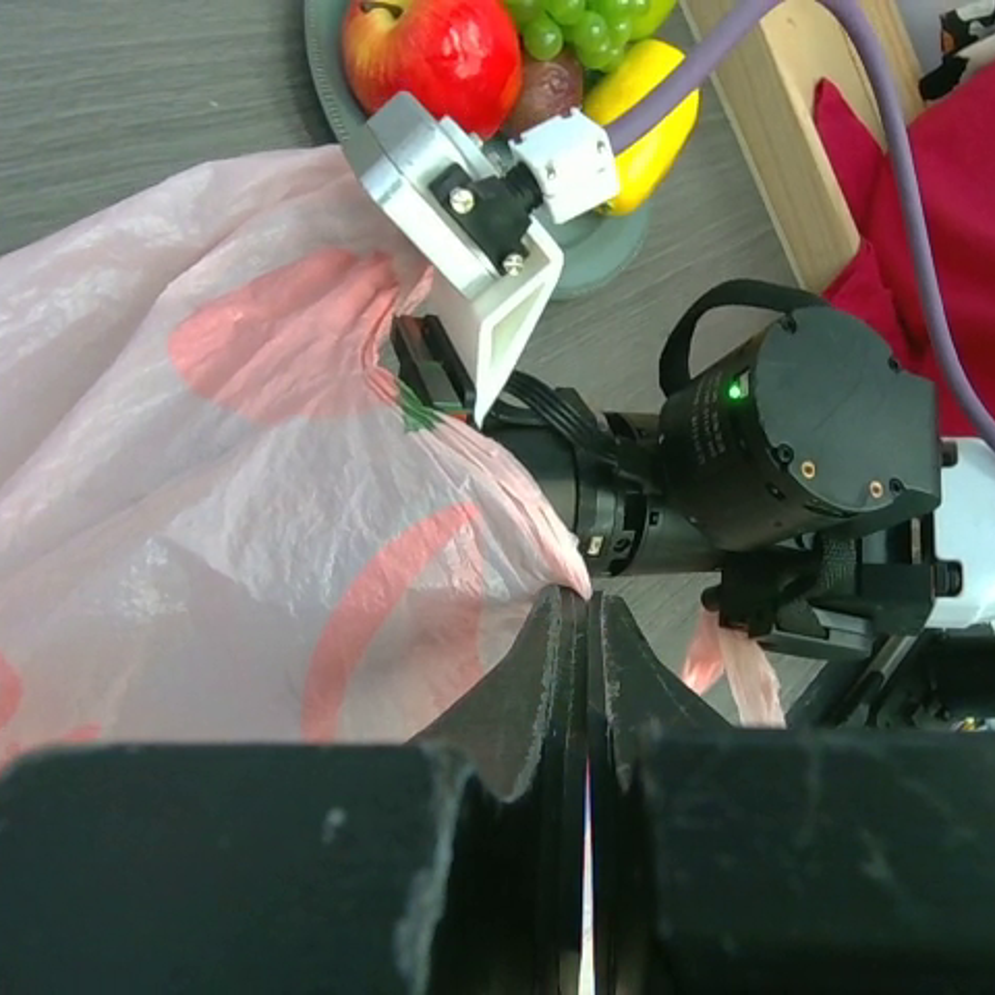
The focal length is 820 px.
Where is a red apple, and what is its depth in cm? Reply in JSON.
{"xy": [448, 52], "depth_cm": 34.5}
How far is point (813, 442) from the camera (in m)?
0.204
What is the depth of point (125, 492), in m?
0.176
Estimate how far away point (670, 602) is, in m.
0.481
